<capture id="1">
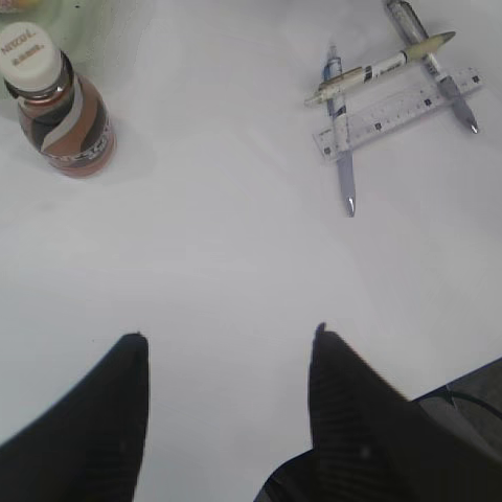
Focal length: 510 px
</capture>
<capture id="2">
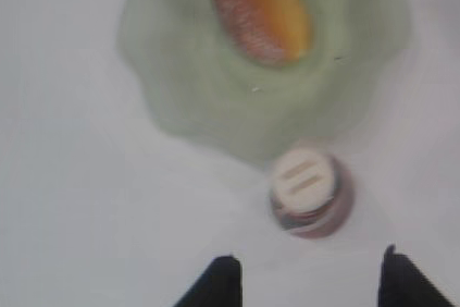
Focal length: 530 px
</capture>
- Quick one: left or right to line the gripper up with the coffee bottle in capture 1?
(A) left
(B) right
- A
